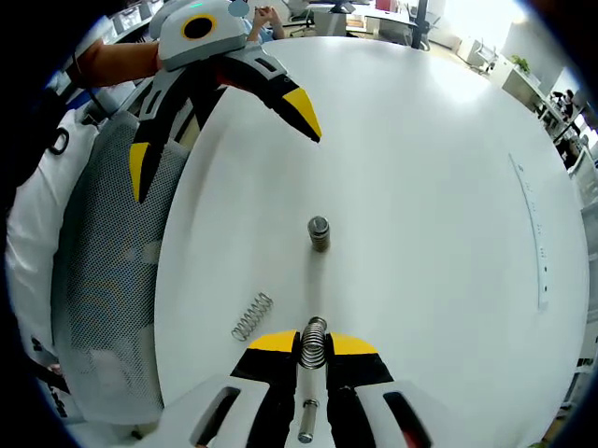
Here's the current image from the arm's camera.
**How far back from the lens is the spring at pixel (x=315, y=343)?**
0.100 meters

**So how far away from us is point (x=187, y=199) in this picture?**
0.224 meters

**Tell me how far it is between the spring at pixel (x=315, y=343) and point (x=251, y=241).**
0.129 meters

**distance from point (x=155, y=319) to point (x=174, y=378)?**
0.081 meters

**Say whether point (x=174, y=378) is located less than 0.4 meters from the camera that shot this. (Y/N)**
Y

